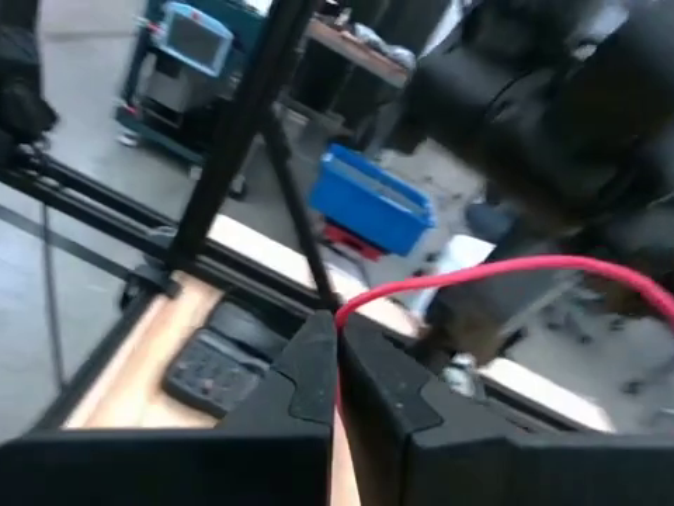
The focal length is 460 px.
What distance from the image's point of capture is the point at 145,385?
402 mm

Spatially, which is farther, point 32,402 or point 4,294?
point 4,294

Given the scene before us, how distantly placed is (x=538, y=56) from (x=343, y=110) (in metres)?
3.092

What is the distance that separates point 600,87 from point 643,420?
339.4 centimetres

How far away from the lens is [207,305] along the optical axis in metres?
0.534

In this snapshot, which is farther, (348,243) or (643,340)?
(643,340)

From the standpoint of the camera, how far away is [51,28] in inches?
125.76

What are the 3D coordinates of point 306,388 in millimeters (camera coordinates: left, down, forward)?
(5, 20, 68)

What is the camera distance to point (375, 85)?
9.955 feet

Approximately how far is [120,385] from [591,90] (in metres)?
0.399

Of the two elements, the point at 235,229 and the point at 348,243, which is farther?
the point at 348,243

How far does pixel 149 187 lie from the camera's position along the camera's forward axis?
7.060ft

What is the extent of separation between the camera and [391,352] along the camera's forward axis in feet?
0.278

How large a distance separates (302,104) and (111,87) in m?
1.291

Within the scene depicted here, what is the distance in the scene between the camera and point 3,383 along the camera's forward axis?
1096 mm

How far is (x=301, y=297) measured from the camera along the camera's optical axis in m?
0.617

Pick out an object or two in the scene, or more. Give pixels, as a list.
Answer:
- strand (573, 262)
- red cord (351, 301)

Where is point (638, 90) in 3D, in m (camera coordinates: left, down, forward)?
(-0.100, -0.054, 0.162)
